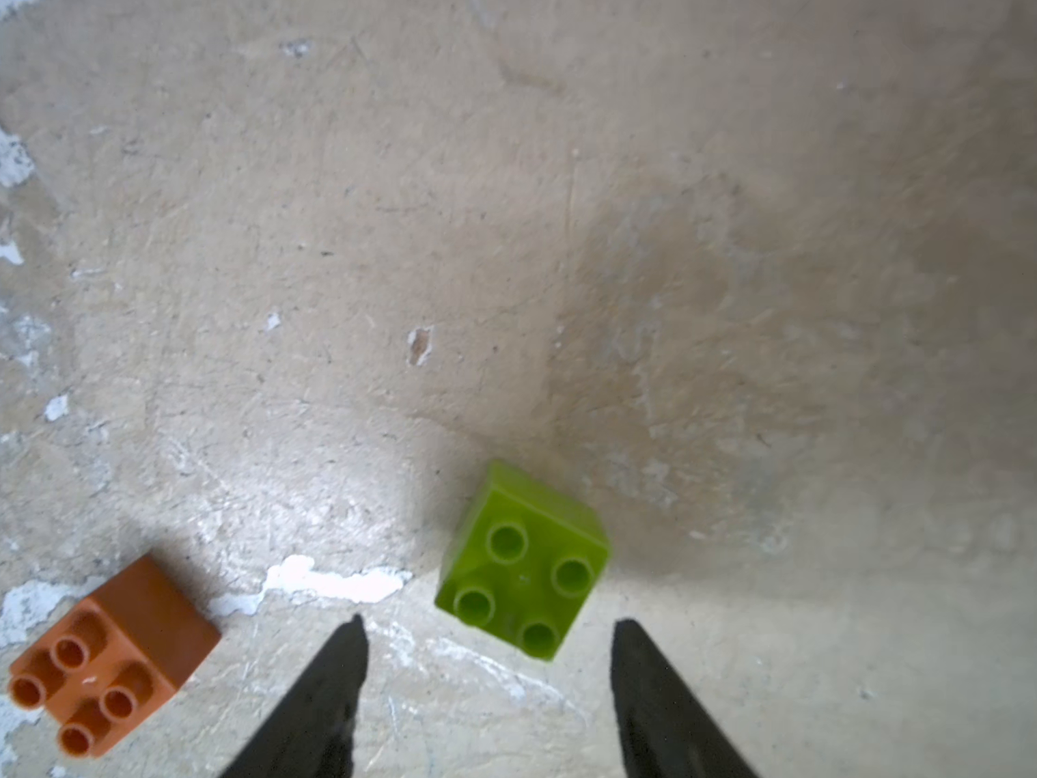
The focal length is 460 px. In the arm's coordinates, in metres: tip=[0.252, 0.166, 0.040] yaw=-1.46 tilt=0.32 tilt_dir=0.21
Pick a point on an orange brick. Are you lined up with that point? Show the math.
Orange brick: pixel (116, 659)
Spot straight below the gripper: (491, 564)
Gap right in the picture ~ -0.094 m
Gap up in the picture ~ -0.017 m
Picture right, in the arm's axes = (cos(yaw), sin(yaw)) = (cos(-1.46), sin(-1.46)) = (0.111, -0.994)
Picture up, in the arm's axes = (-sin(yaw), cos(yaw)) = (0.994, 0.111)
Move = gap right * picture right + gap up * picture up = -0.094 * (0.111, -0.994) + (-0.017) * (0.994, 0.111) = (-0.027, 0.092) m
Goal = tip + move = (0.252, 0.166) + (-0.027, 0.092) = (0.225, 0.258) m
Distance to move = sqrt((-0.027)**2 + 0.092**2) = 0.096 m
Lined up (within 0.02 m)? 0.096 >= 0.02, so no
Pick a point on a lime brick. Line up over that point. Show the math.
Lime brick: pixel (522, 563)
Spot straight below the gripper: (491, 564)
Gap right in the picture ~ 0.007 m
Gap up in the picture ~ 0.018 m
Picture right, in the arm's axes = (cos(yaw), sin(yaw)) = (cos(-1.46), sin(-1.46)) = (0.111, -0.994)
Picture up, in the arm's axes = (-sin(yaw), cos(yaw)) = (0.994, 0.111)
Move = gap right * picture right + gap up * picture up = 0.007 * (0.111, -0.994) + 0.018 * (0.994, 0.111) = (0.019, -0.005) m
Goal = tip + move = (0.252, 0.166) + (0.019, -0.005) = (0.271, 0.161) m
Distance to move = sqrt(0.019**2 + (-0.005)**2) = 0.01965 m
Lined up before the move (within 0.02 m)? 0.01965 < 0.02, so yes
